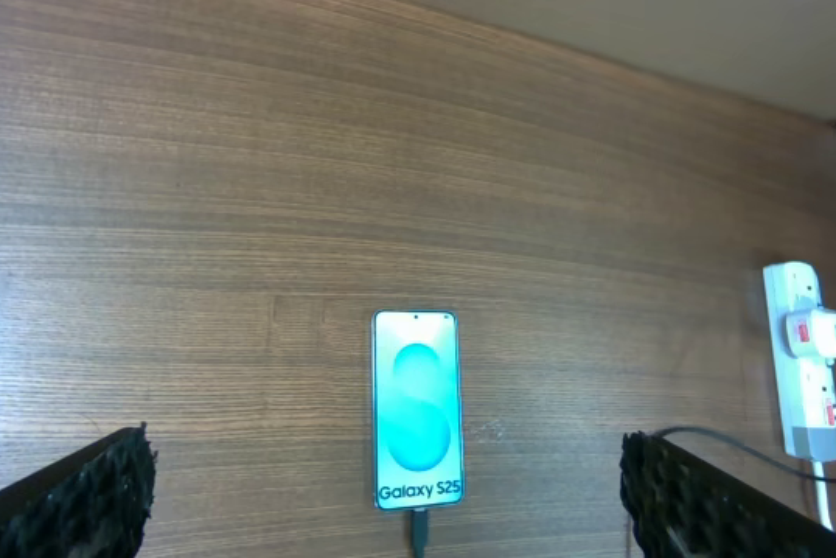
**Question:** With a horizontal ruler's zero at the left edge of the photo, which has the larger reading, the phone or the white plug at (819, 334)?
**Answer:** the white plug

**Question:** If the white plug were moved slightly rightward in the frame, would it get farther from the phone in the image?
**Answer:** yes

